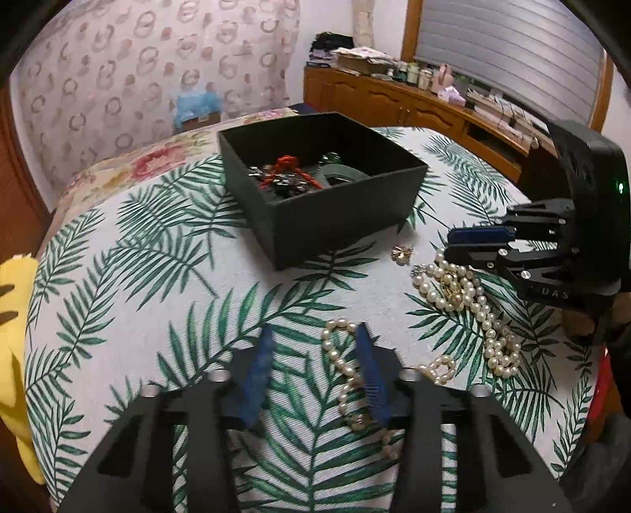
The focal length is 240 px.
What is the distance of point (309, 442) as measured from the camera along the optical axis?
0.099 m

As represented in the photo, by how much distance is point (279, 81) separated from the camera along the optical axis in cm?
159.7

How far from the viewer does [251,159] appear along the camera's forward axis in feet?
0.684

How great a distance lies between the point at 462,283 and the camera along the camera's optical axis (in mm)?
155

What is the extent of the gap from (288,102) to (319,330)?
224.8cm

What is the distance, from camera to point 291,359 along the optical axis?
126 mm

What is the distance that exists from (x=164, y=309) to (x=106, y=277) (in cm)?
7.6

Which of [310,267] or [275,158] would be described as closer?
[310,267]

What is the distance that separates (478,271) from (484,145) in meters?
1.198

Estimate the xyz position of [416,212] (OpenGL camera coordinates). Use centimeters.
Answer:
(9.6, 5.4, -21.3)

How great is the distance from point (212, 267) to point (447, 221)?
21.2cm

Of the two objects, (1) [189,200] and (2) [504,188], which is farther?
(2) [504,188]

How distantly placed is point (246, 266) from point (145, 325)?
8.2 centimetres

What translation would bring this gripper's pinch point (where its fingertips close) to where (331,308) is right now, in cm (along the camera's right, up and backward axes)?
(1.0, 1.0, -1.6)

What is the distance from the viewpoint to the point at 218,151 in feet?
2.860

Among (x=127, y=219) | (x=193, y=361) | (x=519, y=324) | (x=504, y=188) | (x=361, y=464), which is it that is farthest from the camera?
(x=504, y=188)

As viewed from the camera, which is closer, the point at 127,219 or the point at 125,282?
the point at 125,282

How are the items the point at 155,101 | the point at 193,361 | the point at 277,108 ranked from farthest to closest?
the point at 277,108 > the point at 155,101 > the point at 193,361

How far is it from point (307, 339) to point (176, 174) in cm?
23.1

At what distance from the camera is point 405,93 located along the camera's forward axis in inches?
43.33

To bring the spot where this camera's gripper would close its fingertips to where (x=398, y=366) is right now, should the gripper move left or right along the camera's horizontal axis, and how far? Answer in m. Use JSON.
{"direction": "right", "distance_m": 0.033}

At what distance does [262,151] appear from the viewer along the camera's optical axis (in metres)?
0.209

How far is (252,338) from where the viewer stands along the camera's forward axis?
0.132 metres

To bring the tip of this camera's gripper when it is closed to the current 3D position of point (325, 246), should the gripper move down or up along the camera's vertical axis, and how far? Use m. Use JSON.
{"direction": "up", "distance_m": 0.050}

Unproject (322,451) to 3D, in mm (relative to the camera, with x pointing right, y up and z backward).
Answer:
(3, -91, -96)

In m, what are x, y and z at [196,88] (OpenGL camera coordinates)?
(-0.912, 1.383, -1.319)

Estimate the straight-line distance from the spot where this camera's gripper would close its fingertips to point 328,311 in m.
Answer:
0.019
